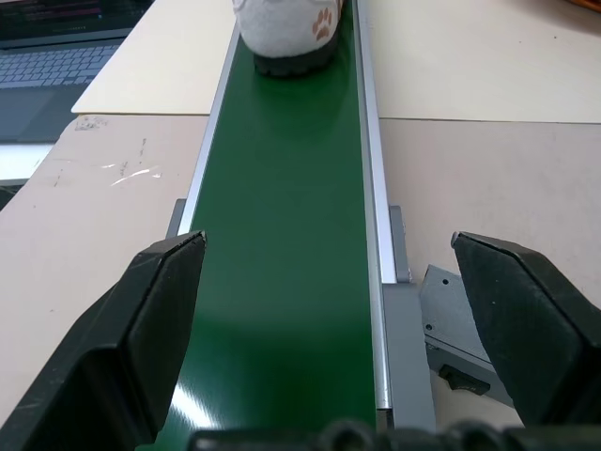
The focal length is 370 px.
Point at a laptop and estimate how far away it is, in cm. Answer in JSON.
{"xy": [57, 42], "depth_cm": 61.0}
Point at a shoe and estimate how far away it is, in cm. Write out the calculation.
Pixel: (291, 35)
Edge pixels: (242, 38), (336, 38)
Size in the image = 336 - 242 = 94 px
Actual size: about 5.6 cm
Distance = focal length * actual size / size in the image = 370 * 5.6 / 94 = 22.0 cm
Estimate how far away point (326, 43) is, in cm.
21.5
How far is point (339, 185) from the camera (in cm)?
16.5
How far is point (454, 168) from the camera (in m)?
0.245
